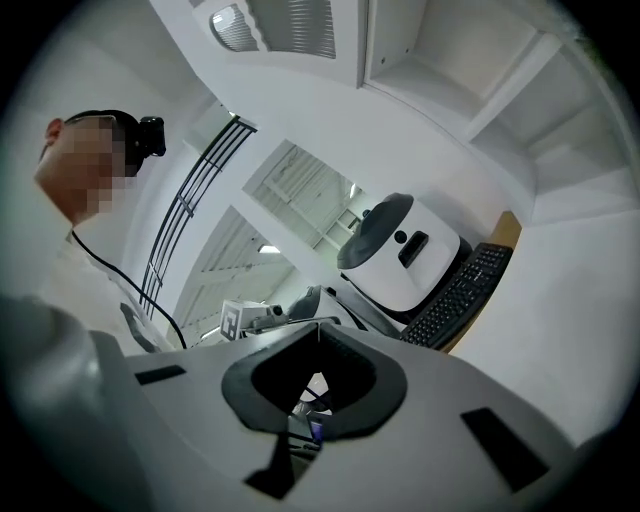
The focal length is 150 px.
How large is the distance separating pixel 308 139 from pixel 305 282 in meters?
4.110

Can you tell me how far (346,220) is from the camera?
4914mm

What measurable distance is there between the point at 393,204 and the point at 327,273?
2.891 feet

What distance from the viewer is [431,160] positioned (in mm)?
518

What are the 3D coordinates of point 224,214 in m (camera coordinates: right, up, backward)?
(-1.121, 0.442, -1.561)

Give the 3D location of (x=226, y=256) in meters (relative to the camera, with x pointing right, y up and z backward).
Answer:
(-1.729, -0.073, -2.513)

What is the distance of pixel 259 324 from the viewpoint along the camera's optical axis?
0.662 ft

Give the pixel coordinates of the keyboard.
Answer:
(461, 295)

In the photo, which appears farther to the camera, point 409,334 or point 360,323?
point 360,323

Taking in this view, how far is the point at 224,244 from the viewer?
225.4cm

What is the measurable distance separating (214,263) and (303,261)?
1.978 m

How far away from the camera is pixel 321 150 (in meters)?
1.185

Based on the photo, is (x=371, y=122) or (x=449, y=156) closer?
(x=449, y=156)

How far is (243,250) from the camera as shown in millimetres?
2835

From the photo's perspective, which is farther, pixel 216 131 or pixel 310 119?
pixel 216 131

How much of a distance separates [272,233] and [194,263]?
1.221 meters

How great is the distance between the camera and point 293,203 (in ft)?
9.507

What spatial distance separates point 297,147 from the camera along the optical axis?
194.1 centimetres
